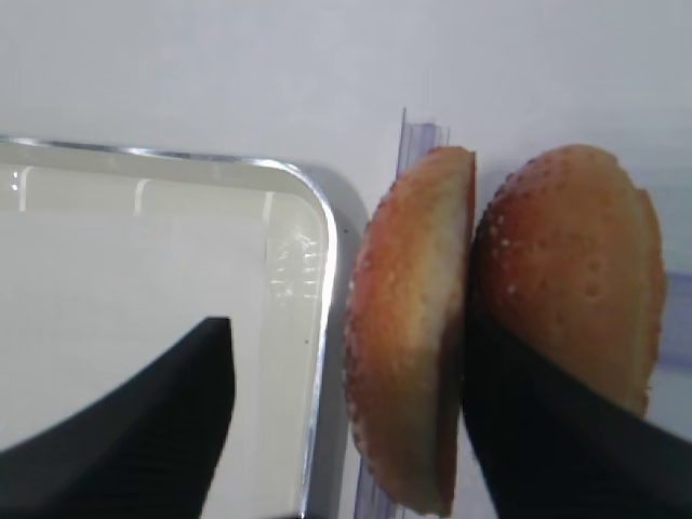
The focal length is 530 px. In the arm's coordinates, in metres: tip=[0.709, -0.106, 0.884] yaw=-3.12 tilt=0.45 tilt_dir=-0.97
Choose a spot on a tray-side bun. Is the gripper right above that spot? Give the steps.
Tray-side bun: pixel (416, 336)
Where the gripper would land: (347, 351)
Gap right in the image ≈ 0.018 m
Gap up in the image ≈ 0.008 m
Image right, in the arm's axes = (cos(yaw), sin(yaw)) = (cos(-3.12), sin(-3.12)) = (-1.000, -0.022)
Image up, in the arm's axes = (-sin(yaw), cos(yaw)) = (0.022, -1.000)
Move = gap right * image right + gap up * image up = 0.018 * (-1.000, -0.022) + 0.008 * (0.022, -1.000) = (-0.018, -0.008) m
Target = tip + move = (0.709, -0.106) + (-0.018, -0.008) = (0.691, -0.114) m
Distance to move = sqrt((-0.018)^2 + (-0.008)^2) = 0.01970 m
Lined up (within 0.02 m)? 0.01970 < 0.02, so yes
